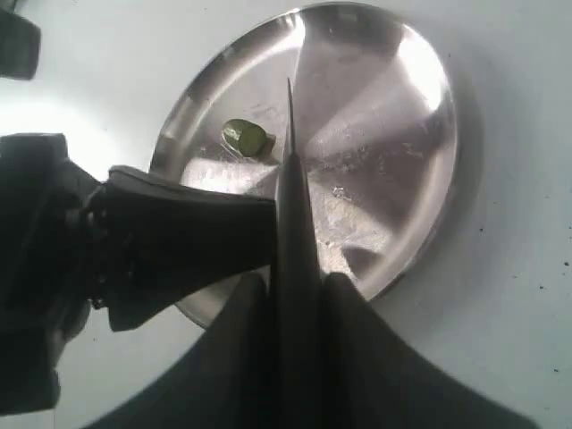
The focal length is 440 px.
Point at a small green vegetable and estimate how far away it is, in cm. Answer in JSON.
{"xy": [246, 138], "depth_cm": 33.9}
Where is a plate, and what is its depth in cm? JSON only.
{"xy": [393, 134], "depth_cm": 29.4}
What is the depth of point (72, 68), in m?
0.56
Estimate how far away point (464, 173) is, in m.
0.26
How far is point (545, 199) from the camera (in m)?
0.24
